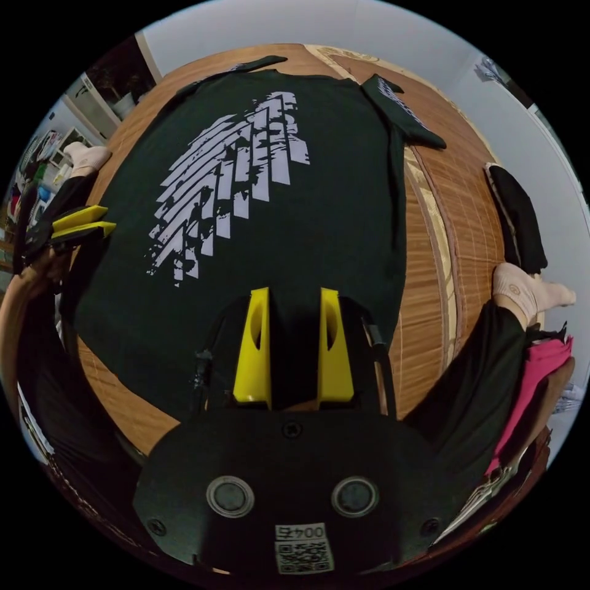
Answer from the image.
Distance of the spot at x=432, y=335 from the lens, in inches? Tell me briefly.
Close to 4.6 inches.
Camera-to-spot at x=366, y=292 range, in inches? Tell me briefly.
Estimated at 4.5 inches.
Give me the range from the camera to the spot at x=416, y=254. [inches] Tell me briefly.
4.7 inches from the camera.
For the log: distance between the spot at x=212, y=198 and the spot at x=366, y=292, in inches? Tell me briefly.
About 5.7 inches apart.
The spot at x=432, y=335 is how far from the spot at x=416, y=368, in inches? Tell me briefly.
Approximately 1.2 inches.
